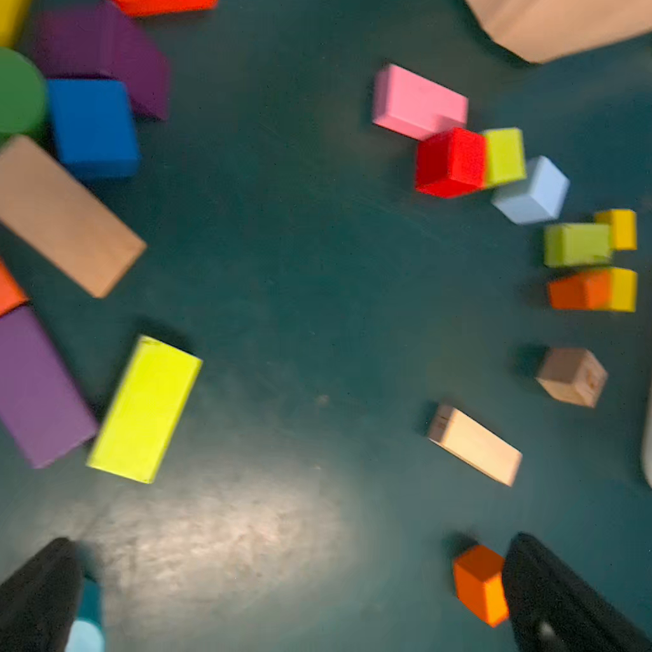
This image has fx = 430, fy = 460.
Prompt: My fingers vs the plain wooden block near (21,184): how far apart, left to right?
Response: left 104 millimeters

Prompt: how far are the fingertips from the purple brick near (8,353)?
Response: roughly 145 millimeters

Prompt: quick one: wrist camera frame, up or down for the fingers to point at the plain wooden block near (21,184)
Response: up

